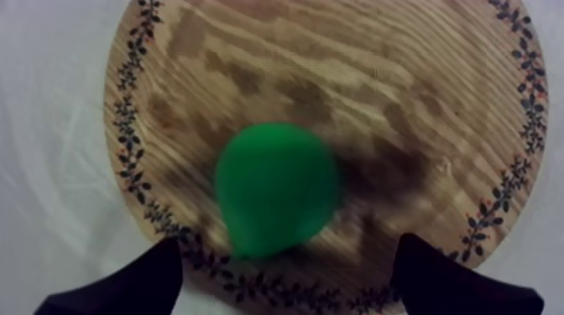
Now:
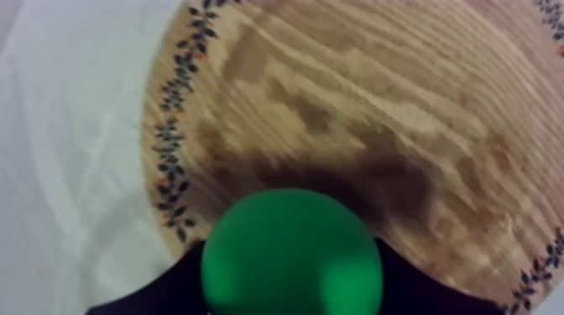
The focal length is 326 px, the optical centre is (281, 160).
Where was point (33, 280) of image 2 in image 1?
[22, 265]
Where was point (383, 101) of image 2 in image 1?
[307, 60]
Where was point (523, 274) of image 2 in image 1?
[469, 218]
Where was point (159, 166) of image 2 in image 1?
[120, 138]
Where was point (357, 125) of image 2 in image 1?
[285, 83]
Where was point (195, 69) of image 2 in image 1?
[144, 52]
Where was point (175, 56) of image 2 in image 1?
[128, 42]
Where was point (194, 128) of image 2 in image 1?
[146, 102]
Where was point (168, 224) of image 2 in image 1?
[129, 188]
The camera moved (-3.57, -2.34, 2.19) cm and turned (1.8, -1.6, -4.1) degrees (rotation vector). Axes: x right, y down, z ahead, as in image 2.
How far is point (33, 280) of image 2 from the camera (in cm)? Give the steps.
Match in image 1: (22, 265)
Lens distortion: too large to triangulate
Estimated depth ≈ 29.2 cm
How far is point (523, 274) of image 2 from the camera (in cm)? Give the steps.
Match in image 1: (469, 218)
Lens distortion: too large to triangulate
Estimated depth ≈ 17.5 cm
